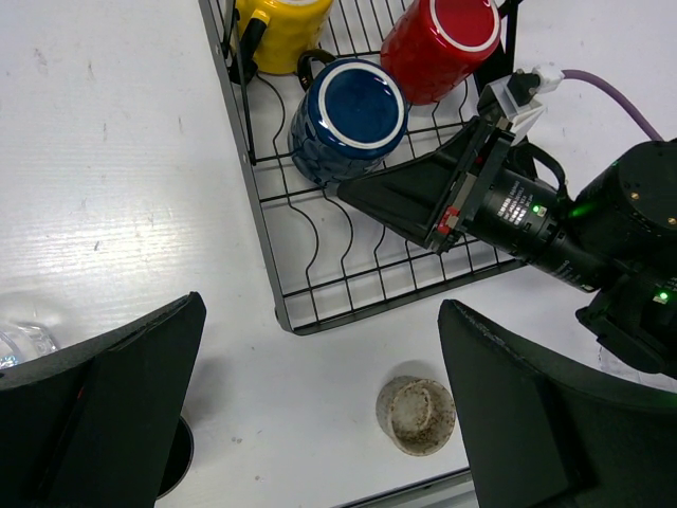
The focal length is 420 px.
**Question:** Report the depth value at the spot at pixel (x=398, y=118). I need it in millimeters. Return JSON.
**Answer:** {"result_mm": 329}

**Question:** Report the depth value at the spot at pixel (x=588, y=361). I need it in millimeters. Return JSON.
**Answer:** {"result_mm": 507}

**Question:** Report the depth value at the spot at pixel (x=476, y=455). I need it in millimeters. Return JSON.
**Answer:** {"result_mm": 110}

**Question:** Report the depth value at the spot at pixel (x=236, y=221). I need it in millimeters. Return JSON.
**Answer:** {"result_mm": 395}

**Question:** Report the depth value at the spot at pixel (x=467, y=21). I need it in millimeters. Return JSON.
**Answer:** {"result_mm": 358}

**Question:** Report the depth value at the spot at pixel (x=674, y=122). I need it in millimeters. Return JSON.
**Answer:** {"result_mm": 590}

